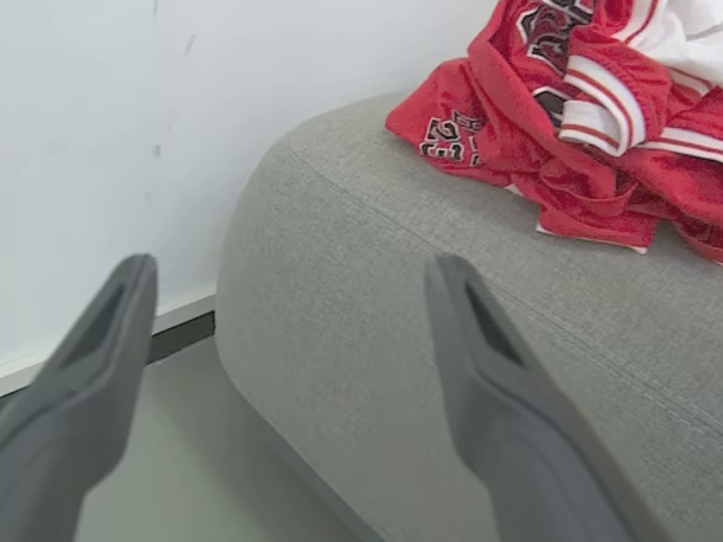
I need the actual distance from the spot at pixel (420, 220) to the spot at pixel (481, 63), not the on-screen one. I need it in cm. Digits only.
10.1

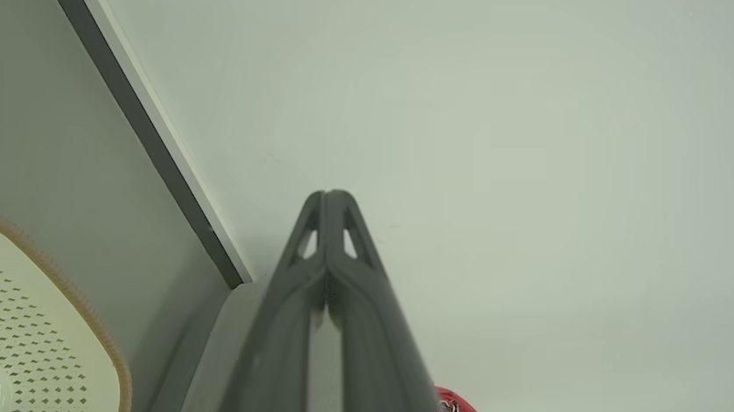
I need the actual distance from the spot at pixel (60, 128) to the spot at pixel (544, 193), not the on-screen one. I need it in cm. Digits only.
74.7

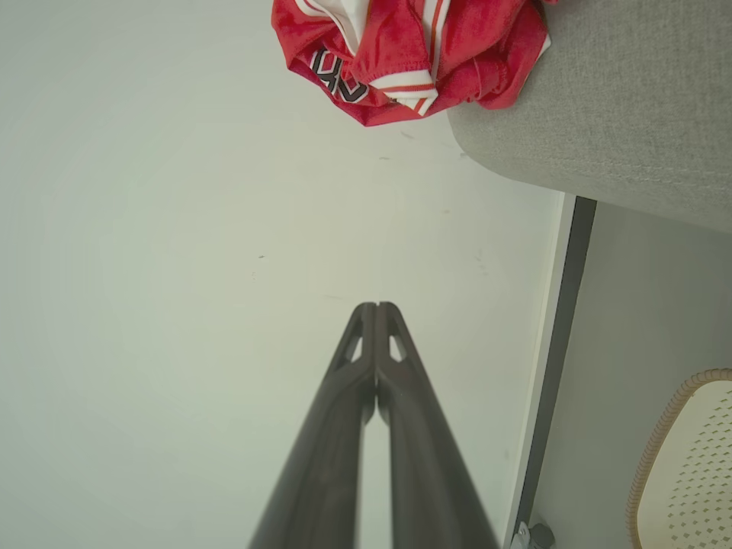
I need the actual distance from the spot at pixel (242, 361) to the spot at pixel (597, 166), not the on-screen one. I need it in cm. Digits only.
66.3

